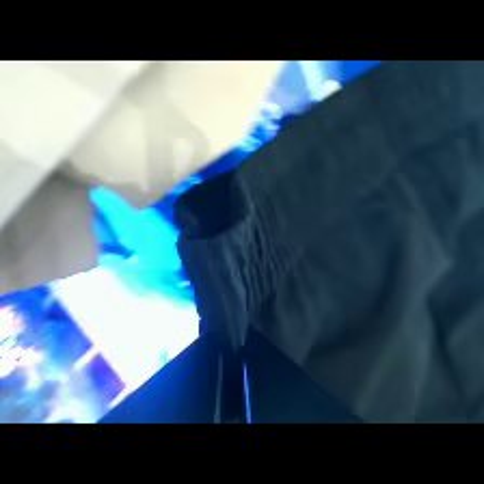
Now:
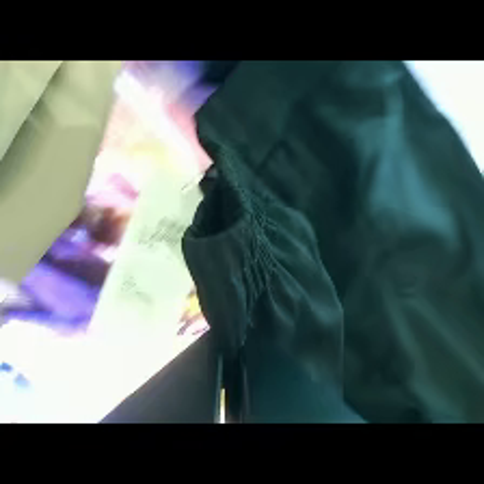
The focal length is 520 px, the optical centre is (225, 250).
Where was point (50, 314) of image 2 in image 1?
[129, 257]
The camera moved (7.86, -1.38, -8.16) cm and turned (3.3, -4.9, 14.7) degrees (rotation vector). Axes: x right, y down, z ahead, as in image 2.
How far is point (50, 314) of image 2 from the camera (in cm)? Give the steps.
In image 1: (129, 257)
Lens distortion: small
With the camera's turn undone = (129, 257) rotated by (-3.3, 4.9, -14.7) degrees = (182, 305)
Shift in x = 182 - 50 = 132 px
Pixels from centre = 182 - 225 = -43 px
Depth = (focal length * move right - pixels from centre * move ahead) / shift = (520 * 7.86 - (-43) * (-8.16)) / 132 = (4087.2 - 350.88) / 132 = 3736.32 / 132 = 28.3 cm
